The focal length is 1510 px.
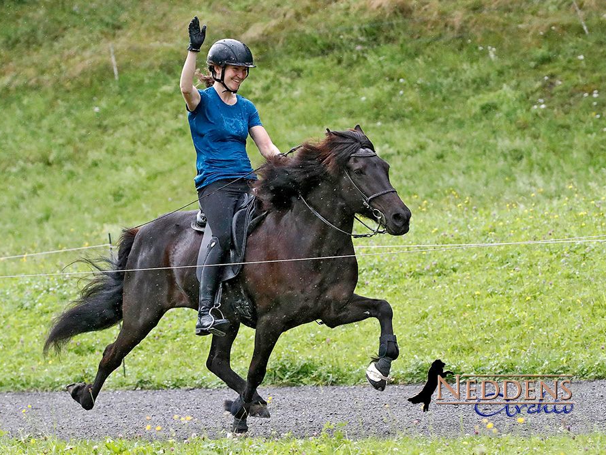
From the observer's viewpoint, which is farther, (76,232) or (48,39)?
(48,39)

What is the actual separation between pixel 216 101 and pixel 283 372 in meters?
5.89

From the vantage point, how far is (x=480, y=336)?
61.1 ft

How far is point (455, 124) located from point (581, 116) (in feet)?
12.2

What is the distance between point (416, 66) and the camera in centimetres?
4794

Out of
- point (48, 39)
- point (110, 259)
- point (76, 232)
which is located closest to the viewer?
point (110, 259)

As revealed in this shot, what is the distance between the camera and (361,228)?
2976 cm

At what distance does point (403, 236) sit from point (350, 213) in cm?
1545

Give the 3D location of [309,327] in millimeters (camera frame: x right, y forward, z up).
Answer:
(89, 21814, -1447)

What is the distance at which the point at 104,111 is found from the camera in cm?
5126

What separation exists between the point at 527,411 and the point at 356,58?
1482 inches

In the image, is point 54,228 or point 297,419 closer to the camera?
point 297,419

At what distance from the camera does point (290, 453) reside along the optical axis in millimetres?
10718

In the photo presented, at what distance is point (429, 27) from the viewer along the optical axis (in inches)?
2001

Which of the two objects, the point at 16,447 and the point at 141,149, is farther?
the point at 141,149

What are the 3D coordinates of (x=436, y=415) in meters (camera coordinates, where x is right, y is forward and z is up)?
(1.21, 13.69, -1.70)

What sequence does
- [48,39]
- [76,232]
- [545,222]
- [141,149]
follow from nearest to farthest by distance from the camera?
[545,222] < [76,232] < [141,149] < [48,39]

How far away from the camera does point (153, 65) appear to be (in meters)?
54.4

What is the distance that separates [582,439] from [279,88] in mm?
39113

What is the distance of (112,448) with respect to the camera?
1127 centimetres

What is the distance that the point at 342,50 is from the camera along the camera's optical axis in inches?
2017

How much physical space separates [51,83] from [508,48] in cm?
1774

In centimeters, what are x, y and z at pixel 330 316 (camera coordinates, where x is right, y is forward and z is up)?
(22, 1238, -73)
